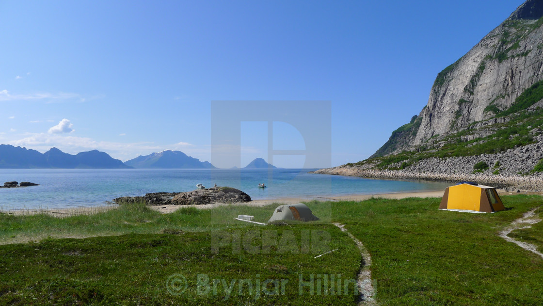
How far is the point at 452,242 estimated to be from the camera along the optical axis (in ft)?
47.5

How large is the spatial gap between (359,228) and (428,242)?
4.33m

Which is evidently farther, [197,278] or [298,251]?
[298,251]

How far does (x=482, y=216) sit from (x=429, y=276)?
726 inches

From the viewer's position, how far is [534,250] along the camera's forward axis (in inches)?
520

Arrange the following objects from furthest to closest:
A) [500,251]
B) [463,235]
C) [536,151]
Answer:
[536,151] > [463,235] > [500,251]

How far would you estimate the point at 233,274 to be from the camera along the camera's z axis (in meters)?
9.22

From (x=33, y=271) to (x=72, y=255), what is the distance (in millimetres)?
1892

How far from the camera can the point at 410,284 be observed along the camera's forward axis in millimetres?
8867

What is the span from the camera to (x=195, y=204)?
3950 centimetres

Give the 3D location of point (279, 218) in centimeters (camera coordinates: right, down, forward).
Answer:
(67, 512, 2031)

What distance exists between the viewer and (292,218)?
66.3ft

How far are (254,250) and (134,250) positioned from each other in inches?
206

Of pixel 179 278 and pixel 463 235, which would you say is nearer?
pixel 179 278

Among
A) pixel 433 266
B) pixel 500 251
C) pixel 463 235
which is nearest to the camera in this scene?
pixel 433 266

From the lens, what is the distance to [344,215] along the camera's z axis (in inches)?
979

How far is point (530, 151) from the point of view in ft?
244

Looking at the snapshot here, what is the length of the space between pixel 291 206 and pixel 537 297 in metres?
14.5

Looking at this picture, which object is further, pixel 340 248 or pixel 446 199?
pixel 446 199

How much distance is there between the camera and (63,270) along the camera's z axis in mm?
8617

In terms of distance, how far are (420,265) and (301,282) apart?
5498 millimetres

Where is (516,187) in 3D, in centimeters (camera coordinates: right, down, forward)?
(4965, 694, 5256)

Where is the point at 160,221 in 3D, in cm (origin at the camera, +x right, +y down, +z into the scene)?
(-941, 582, 2198)
